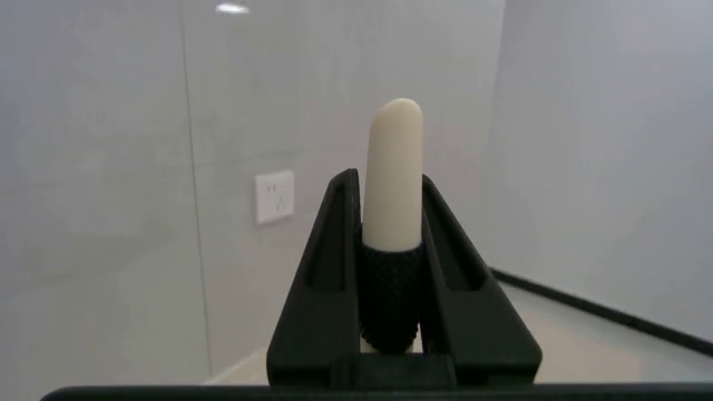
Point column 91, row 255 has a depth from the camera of 17 inches.
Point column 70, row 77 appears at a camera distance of 15 inches.
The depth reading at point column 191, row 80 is 18 inches.
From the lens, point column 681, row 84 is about 38 inches away.
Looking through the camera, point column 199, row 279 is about 22 inches away.
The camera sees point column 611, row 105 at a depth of 41 inches.
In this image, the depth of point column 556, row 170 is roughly 46 inches.
